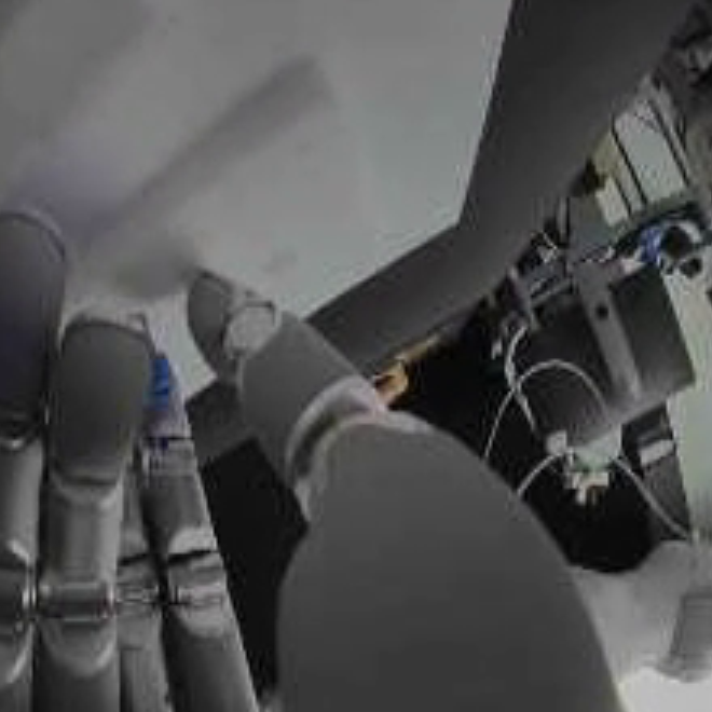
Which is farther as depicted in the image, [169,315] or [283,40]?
[169,315]

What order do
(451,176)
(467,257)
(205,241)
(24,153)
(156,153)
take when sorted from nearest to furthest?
(24,153)
(156,153)
(205,241)
(451,176)
(467,257)

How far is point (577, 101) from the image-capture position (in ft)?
0.58

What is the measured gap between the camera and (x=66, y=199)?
0.232 ft

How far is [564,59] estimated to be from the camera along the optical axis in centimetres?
14.0

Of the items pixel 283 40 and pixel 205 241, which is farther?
pixel 205 241

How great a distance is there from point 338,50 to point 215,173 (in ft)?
0.11

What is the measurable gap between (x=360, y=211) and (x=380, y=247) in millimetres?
48

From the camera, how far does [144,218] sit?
3.59 inches

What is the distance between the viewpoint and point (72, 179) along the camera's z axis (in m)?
0.07

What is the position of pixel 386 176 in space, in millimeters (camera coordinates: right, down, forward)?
(11, -48, 147)

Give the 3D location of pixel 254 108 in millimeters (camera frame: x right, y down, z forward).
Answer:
(-19, -41, 85)

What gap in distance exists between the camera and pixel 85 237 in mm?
83

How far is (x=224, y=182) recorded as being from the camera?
0.328 feet

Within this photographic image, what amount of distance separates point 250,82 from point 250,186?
3.0 centimetres

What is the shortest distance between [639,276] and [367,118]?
4.514ft

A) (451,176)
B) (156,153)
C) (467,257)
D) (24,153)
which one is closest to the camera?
(24,153)

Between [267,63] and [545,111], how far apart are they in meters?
0.14

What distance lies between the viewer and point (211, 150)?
0.290 feet

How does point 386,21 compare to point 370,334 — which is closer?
point 386,21

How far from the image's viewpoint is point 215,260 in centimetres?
12.7

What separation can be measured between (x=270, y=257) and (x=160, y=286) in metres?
0.04

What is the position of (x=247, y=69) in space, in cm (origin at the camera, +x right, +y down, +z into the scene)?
(-1.8, -4.3, 7.6)
